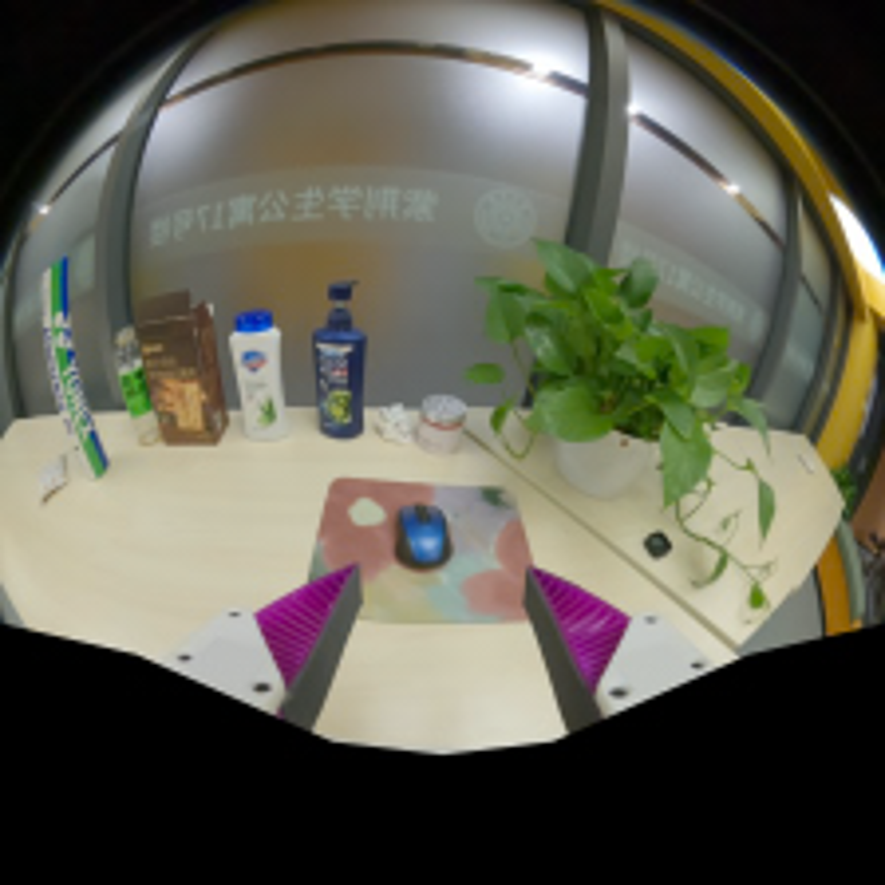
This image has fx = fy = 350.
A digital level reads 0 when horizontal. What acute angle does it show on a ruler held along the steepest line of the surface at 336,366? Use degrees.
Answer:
89
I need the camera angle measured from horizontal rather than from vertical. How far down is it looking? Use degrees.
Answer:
36
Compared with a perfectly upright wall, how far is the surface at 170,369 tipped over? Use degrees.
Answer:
0
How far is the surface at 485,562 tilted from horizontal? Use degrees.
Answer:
0
